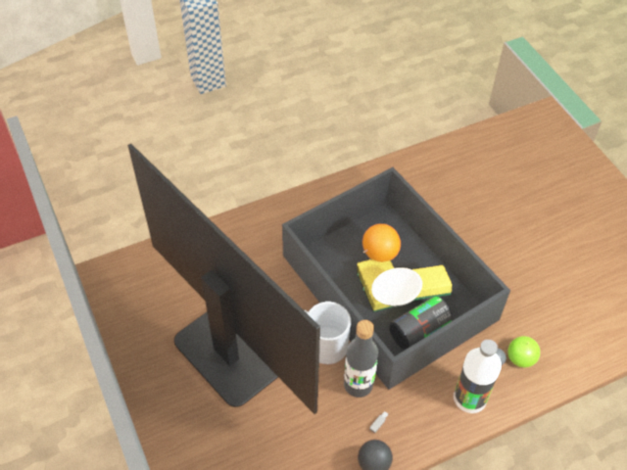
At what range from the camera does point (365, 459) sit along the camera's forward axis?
1553 mm

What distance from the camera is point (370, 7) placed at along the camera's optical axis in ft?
12.03

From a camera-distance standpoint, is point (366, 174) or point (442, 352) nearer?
point (442, 352)

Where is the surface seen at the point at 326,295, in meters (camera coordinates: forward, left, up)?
(1.759, -0.028, -0.127)

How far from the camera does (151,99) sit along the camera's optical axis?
3.31 metres

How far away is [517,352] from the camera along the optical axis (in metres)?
1.70

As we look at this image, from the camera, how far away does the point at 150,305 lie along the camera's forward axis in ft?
5.95

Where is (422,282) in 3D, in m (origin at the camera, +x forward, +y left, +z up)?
(1.764, -0.231, -0.101)

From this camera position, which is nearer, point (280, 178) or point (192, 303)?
point (192, 303)

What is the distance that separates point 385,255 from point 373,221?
0.584ft

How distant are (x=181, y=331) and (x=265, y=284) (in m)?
0.47

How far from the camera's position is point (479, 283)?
178.4 cm

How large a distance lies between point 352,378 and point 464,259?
0.37 m

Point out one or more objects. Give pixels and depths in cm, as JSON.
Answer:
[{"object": "bowl", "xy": [397, 286], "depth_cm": 175.7}, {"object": "can", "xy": [420, 322], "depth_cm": 171.8}]

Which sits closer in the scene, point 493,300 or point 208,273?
point 208,273

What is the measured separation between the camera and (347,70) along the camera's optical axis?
134.81 inches

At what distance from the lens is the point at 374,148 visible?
10.405ft

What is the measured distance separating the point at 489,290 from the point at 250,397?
547 millimetres
